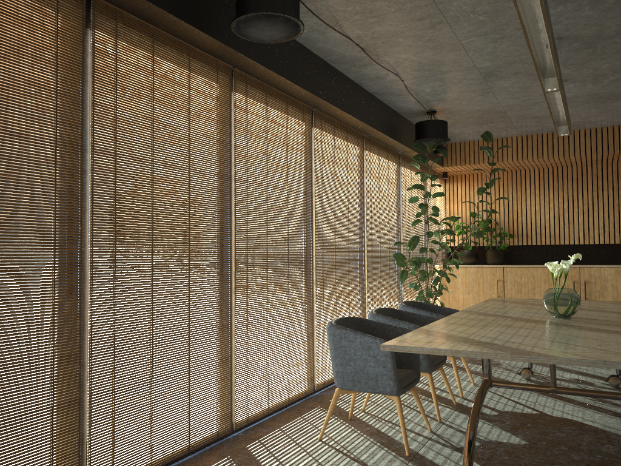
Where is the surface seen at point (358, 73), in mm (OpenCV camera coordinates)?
(529, -1776, 5977)

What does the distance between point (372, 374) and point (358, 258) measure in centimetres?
285

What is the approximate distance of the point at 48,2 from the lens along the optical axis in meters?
3.02

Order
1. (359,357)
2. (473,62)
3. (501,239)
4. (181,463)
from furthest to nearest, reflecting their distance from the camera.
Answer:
(501,239) > (473,62) > (359,357) > (181,463)

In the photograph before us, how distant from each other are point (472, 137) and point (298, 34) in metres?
6.17

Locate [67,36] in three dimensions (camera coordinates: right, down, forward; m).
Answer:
(-1.41, -1.14, 3.12)

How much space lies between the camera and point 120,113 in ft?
11.3

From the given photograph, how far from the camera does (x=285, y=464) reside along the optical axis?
12.5ft

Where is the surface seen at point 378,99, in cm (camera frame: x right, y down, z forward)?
(87, -172, 694)

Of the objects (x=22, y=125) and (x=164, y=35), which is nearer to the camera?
(x=22, y=125)

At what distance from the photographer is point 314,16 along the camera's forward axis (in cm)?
455

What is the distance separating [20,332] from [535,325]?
3468mm

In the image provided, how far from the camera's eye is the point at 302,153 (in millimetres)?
5607

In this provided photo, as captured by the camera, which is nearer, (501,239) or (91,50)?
(91,50)

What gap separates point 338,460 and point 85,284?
2.13 meters

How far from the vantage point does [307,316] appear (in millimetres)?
5593

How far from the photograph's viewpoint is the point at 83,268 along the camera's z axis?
3200mm

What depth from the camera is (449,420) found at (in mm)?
4766

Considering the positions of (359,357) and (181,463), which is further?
(359,357)

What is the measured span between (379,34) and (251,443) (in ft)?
12.2

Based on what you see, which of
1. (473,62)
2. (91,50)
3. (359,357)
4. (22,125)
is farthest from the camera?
(473,62)

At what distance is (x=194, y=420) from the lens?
4.00 m

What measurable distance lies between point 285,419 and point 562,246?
24.0 feet
